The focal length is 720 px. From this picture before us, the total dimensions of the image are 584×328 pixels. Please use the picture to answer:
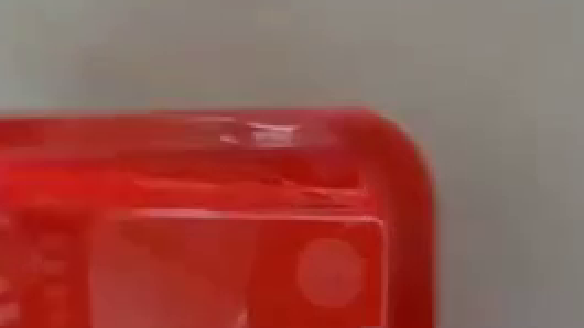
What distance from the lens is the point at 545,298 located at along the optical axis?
13.1 centimetres

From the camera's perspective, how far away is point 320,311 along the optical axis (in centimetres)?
13.8

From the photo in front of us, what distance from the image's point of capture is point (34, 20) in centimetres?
16.9

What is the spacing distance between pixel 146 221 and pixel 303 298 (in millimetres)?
37

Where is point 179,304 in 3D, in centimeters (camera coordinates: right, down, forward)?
(-2.3, 2.9, 14.7)

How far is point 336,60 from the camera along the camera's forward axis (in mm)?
147

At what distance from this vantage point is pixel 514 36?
13.6cm

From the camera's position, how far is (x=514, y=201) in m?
0.134

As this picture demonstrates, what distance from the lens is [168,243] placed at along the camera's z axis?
0.148 m

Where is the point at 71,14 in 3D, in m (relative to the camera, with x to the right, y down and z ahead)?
(-0.049, -0.033, 0.166)

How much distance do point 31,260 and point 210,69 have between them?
0.183ft

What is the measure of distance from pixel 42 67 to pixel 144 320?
0.063m

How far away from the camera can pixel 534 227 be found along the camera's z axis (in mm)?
132

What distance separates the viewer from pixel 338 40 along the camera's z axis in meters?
0.147

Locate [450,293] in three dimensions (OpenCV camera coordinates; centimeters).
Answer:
(3.1, 2.5, 13.5)
